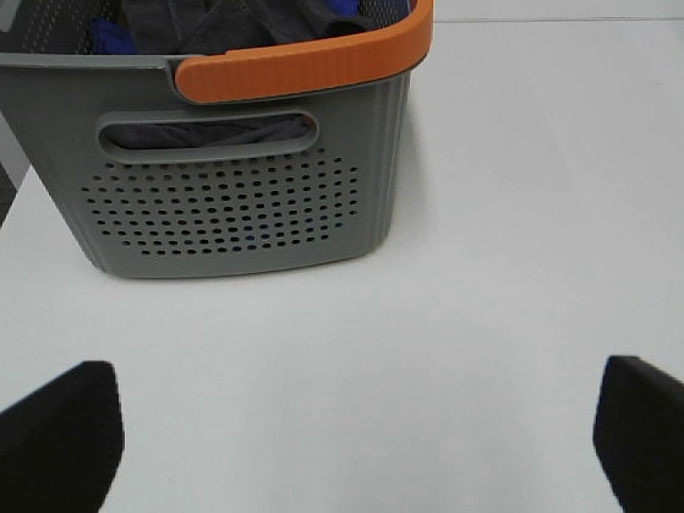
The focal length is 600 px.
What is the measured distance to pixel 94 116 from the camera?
325mm

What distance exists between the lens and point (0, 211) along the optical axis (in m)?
1.560

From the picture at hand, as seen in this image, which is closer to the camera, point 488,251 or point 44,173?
point 44,173

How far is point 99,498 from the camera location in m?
0.113

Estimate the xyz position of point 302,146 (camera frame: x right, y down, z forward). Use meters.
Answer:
(-0.023, -0.065, 0.353)

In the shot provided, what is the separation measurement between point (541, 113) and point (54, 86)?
1.438 ft

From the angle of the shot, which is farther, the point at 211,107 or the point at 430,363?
the point at 430,363

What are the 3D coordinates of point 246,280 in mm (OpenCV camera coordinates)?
(-71, 18, 453)

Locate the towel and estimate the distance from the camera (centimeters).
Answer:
(220, 18), 45.8 centimeters

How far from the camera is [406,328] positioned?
42.5cm

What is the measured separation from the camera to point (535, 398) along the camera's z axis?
0.389m

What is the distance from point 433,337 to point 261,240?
137mm

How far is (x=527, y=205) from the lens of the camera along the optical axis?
1.643 ft

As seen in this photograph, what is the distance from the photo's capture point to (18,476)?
0.088m

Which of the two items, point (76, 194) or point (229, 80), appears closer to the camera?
point (229, 80)

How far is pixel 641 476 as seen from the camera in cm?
10.5

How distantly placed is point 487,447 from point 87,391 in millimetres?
308

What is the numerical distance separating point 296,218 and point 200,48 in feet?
0.543
